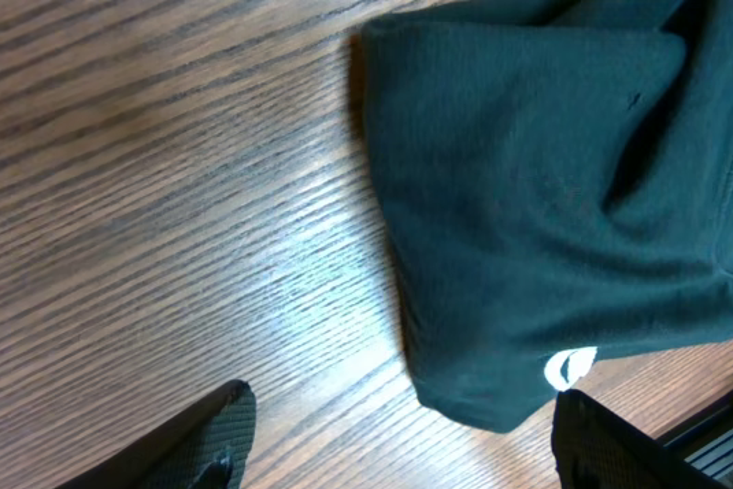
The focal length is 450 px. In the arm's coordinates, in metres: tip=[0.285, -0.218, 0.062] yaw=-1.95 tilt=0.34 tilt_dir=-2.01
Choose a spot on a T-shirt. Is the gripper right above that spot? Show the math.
T-shirt: at (626, 88)
Going straight down, the gripper lands at: (336, 253)
Gap right in the image ≈ 0.091 m
Gap up in the image ≈ 0.056 m
Image right, in the arm's axes = (cos(yaw), sin(yaw)) = (cos(-1.95), sin(-1.95)) = (-0.370, -0.929)
Image up, in the arm's axes = (-sin(yaw), cos(yaw)) = (0.929, -0.370)
Move = gap right * image right + gap up * image up = 0.091 * (-0.370, -0.929) + 0.056 * (0.929, -0.370) = (0.018, -0.105) m
New position = tip + move = (0.285, -0.218) + (0.018, -0.105) = (0.303, -0.323) m
Distance to move = sqrt(0.018^2 + (-0.105)^2) = 0.107 m
Lined up (within 0.02 m)? 0.107 >= 0.02, so no
